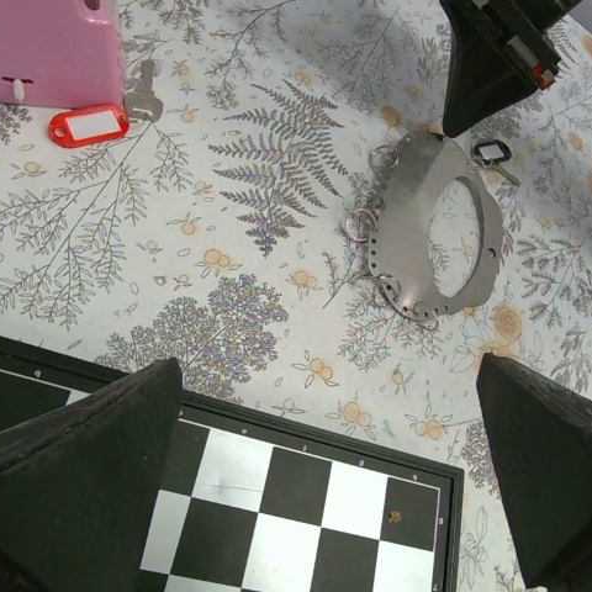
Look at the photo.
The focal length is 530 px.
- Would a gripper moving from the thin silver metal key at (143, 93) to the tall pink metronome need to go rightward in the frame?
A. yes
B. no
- B
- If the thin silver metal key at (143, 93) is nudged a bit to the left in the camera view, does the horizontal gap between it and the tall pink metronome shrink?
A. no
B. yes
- B
